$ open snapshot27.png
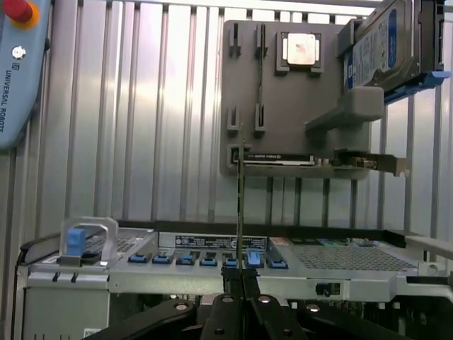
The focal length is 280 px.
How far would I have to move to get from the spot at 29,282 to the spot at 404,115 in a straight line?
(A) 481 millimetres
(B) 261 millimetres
(A)
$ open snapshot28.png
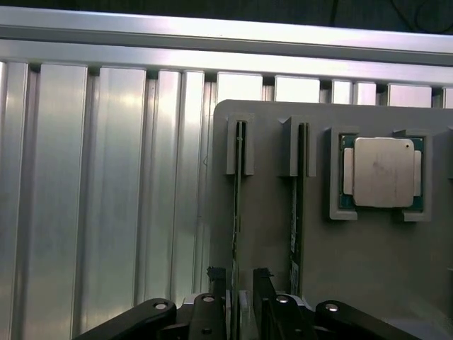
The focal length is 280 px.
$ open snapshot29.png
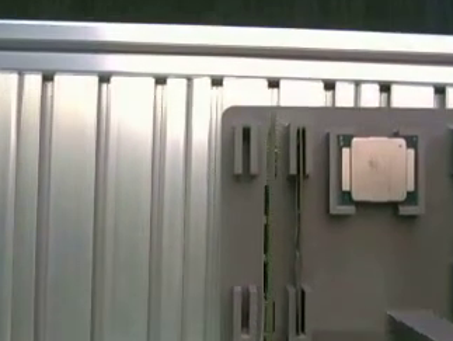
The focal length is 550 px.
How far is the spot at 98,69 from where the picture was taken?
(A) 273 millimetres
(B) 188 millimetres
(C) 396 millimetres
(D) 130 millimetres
(C)
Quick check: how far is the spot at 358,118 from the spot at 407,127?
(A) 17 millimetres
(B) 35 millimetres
(B)
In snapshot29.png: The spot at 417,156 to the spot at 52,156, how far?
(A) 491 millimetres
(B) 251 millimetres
(B)
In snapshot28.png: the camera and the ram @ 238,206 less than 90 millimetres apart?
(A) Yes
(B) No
(B)
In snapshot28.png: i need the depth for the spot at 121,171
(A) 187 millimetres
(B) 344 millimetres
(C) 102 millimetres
(A)
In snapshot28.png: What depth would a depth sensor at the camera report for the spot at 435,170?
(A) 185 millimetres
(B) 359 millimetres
(A)
